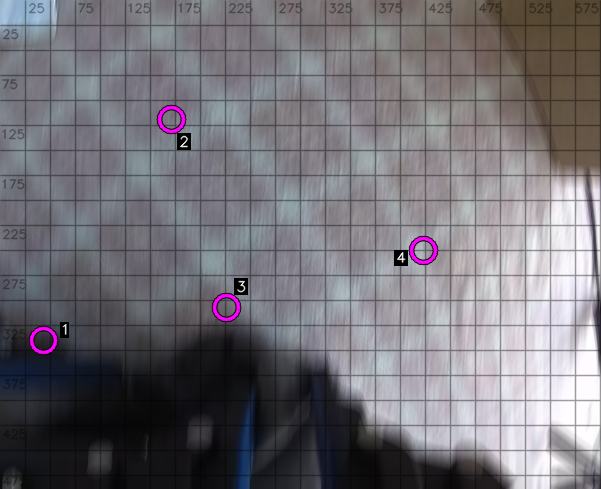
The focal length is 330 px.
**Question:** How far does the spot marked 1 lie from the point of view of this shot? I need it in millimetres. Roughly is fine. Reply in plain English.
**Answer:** It's about 136 mm away.

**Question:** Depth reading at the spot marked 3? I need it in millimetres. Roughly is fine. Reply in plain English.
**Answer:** That's 156 mm.

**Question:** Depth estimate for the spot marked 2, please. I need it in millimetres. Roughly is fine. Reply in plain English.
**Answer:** Close to 132 mm.

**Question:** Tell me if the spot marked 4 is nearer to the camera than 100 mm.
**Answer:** no

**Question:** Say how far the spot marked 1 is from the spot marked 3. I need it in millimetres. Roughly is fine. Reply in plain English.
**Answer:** Around 108 mm.

